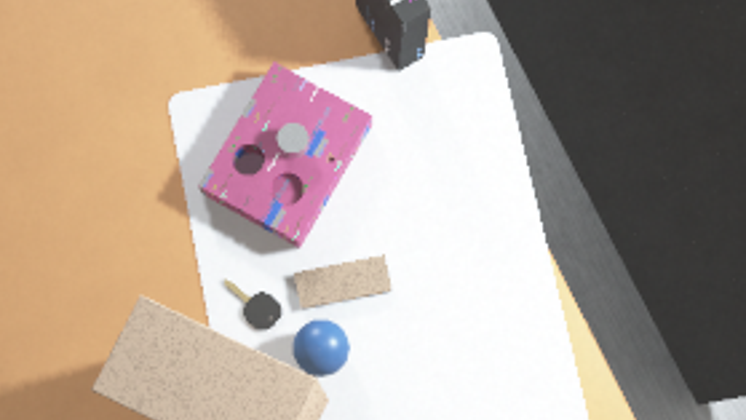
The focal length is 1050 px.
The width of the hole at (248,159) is 2.5 cm.
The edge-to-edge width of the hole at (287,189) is 2.6 cm.
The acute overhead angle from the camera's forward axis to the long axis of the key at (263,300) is 52 degrees.
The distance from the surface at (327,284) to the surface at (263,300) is 5.1 cm.
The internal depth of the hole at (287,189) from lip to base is 0.6 cm.
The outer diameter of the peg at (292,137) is 2.4 cm.
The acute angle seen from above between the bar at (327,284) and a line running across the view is 12 degrees.
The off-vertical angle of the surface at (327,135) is 90 degrees.
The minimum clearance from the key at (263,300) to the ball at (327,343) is 2.4 cm.
